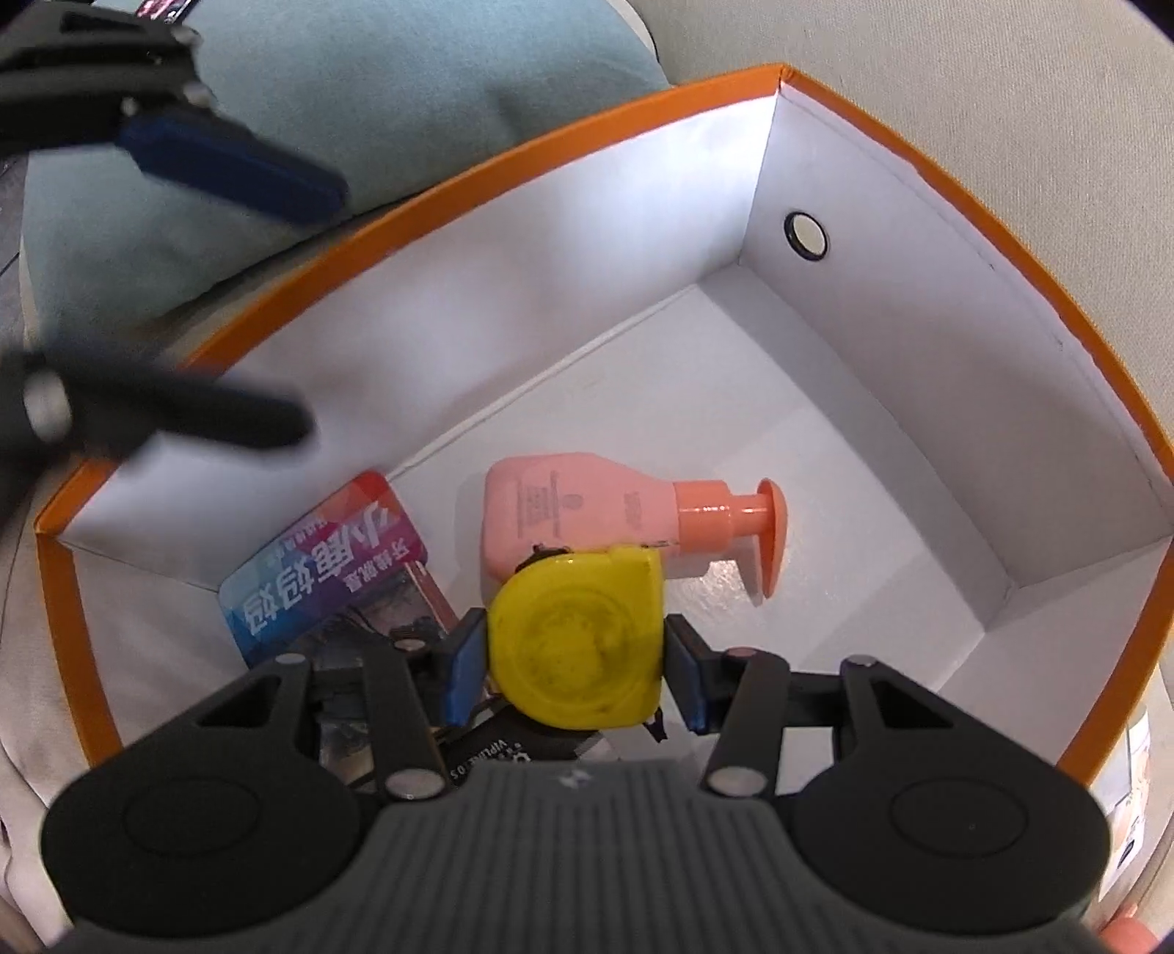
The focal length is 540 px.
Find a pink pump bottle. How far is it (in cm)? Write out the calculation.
Pixel: (579, 517)
Opposite edges: (481, 526), (787, 529)
Apparent span = sqrt((787 - 481)^2 + (529 - 526)^2) = 306 px
Physical span ≈ 10.2 cm
Depth = focal length * physical span / apparent span = 540 * 10.2 / 306 = 18.0 cm
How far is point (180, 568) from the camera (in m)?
0.16
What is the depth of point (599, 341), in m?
0.23
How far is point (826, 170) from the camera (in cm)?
16.1
